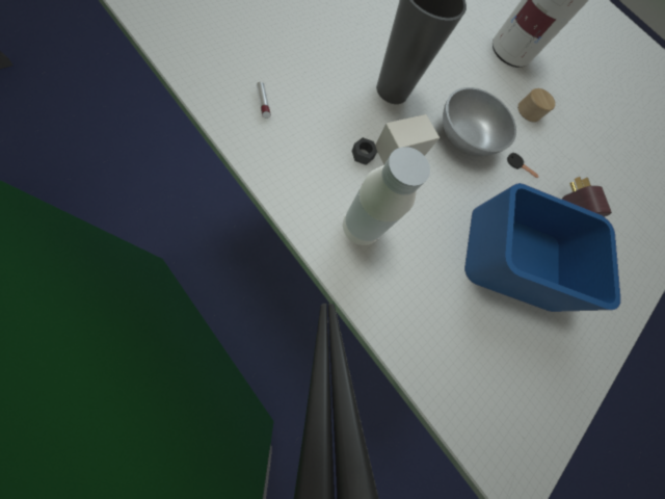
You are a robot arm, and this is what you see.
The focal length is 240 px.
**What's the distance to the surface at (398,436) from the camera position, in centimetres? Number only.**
105.7

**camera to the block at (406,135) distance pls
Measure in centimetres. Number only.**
26.6

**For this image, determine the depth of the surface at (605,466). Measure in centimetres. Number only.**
118.1

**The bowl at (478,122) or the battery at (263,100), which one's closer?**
battery

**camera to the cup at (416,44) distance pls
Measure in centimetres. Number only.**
25.1

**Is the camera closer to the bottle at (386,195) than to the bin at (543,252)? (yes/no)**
yes

